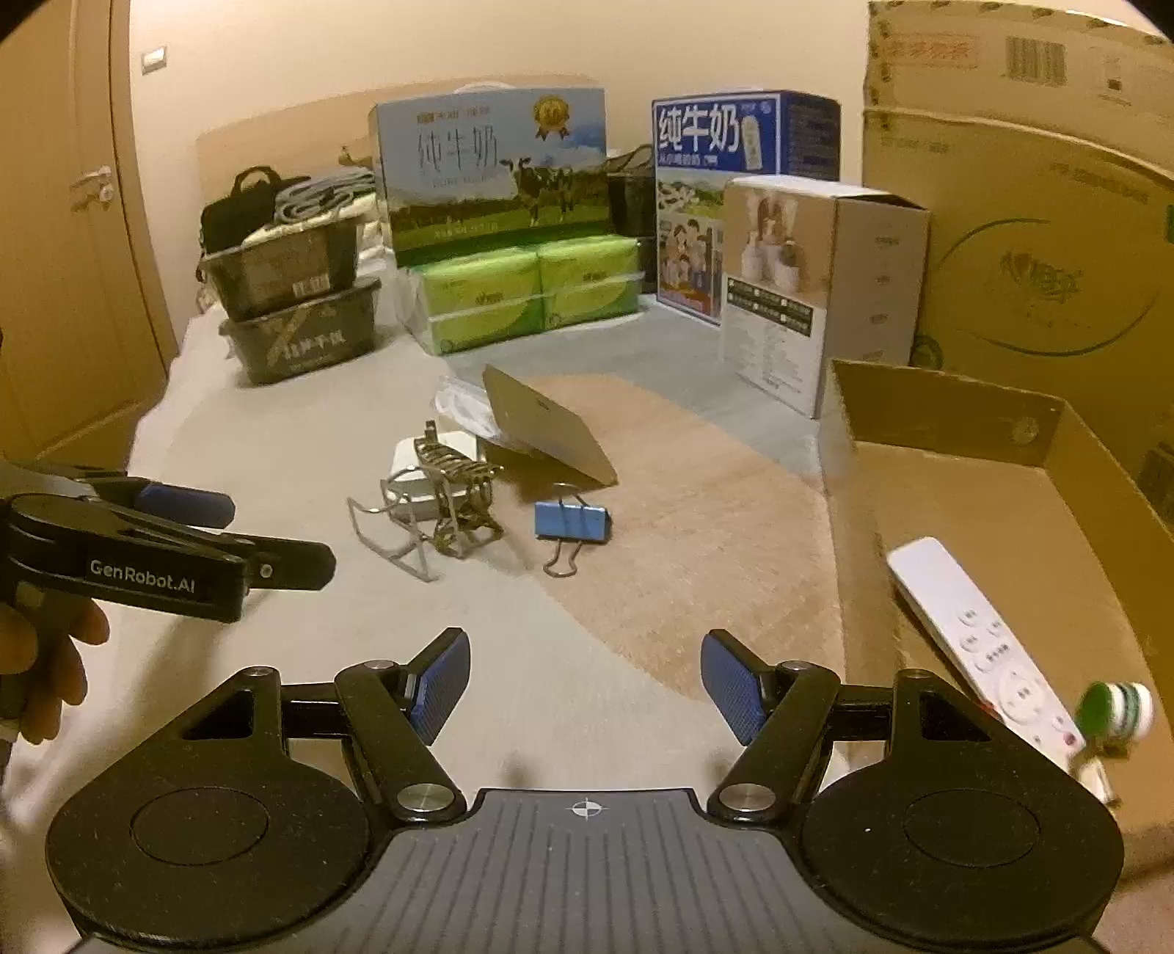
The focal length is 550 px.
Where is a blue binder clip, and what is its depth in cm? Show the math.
Pixel: (560, 521)
Edge pixels: (536, 503), (581, 546)
Size in the image = √((581 - 536)² + (546 - 503)²) = 62 px
Actual size ≈ 3.5 cm
Depth = focal length · actual size / size in the image = 550 · 3.5 / 62 = 31.0 cm
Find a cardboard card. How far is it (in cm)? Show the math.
Pixel: (527, 415)
Edge pixels: (487, 393), (610, 463)
Size in the image = √((610 - 487)² + (463 - 393)²) = 142 px
Actual size ≈ 9.2 cm
Depth = focal length · actual size / size in the image = 550 · 9.2 / 142 = 35.6 cm
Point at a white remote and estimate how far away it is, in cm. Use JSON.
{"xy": [960, 617], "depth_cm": 21.3}
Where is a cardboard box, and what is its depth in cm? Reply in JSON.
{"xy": [825, 263], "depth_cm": 34.1}
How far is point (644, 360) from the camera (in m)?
0.517
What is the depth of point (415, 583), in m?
0.285
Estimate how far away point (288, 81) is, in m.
1.071
